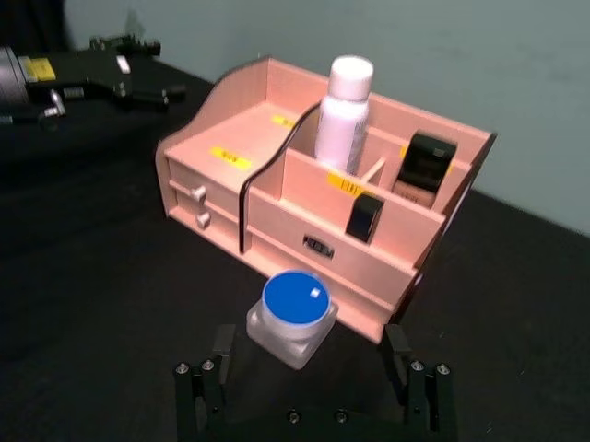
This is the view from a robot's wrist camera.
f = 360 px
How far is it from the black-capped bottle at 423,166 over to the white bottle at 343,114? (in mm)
81 mm

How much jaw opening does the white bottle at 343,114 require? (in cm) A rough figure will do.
4 cm

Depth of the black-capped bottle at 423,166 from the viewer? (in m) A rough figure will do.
0.31 m

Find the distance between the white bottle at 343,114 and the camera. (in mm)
306 mm

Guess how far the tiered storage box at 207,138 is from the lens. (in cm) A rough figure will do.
39 cm

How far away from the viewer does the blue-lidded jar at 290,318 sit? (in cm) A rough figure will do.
27 cm

